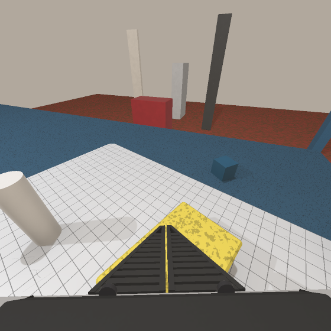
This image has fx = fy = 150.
> Depth estimate for the cylinder at pixel (x=27, y=208), please. Measure in millimetres. No need to be exact.
It's roughly 134 mm from the lens.
> What's the z-distance of the cube at pixel (x=224, y=168) from the camera, in millimetres? No need to be exact.
Depth: 239 mm.
> What is the distance between the camera and the point at (x=102, y=254), in millimetres? No need to be exact.
Maybe 155 mm.
> Is the camera closer to the point at (x=105, y=203) than to the point at (x=315, y=267)? Reply YES or NO.
NO.
